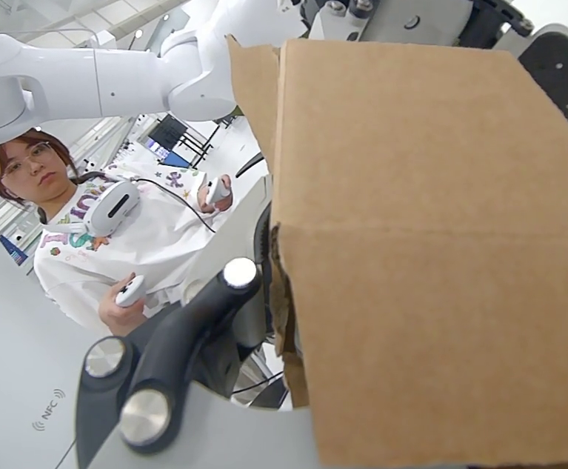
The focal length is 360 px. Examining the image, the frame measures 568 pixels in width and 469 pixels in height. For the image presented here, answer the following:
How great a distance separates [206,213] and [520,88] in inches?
35.40

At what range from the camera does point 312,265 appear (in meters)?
0.07

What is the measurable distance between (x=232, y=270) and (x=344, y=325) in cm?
3.2

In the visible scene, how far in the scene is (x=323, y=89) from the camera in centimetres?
9.8

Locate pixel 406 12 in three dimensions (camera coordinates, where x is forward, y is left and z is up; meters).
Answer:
(0.158, -0.062, 0.112)

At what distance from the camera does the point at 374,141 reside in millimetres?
86

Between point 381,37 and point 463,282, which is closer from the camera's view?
point 463,282

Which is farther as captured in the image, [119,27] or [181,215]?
[119,27]

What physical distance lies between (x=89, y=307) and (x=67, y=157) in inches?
15.13

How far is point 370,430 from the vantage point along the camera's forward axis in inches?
2.38

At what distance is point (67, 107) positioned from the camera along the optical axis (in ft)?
1.41

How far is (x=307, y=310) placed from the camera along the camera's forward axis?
66mm

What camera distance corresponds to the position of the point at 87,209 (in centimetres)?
87.9

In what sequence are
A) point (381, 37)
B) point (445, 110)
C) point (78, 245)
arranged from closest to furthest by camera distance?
point (445, 110) → point (381, 37) → point (78, 245)

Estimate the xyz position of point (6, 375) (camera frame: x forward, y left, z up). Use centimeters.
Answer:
(35.1, 25.7, -13.1)

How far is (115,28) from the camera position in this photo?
16.070 ft

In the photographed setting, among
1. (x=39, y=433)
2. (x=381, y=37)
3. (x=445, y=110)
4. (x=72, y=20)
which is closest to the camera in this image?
(x=445, y=110)

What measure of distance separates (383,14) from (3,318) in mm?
424

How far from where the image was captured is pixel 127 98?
44.0 cm

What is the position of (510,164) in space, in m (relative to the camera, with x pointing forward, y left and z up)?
(0.080, -0.055, 0.017)

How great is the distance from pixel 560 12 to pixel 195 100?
1.438 feet

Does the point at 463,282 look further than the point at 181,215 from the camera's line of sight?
No

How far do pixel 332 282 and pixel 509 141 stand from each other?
0.06m
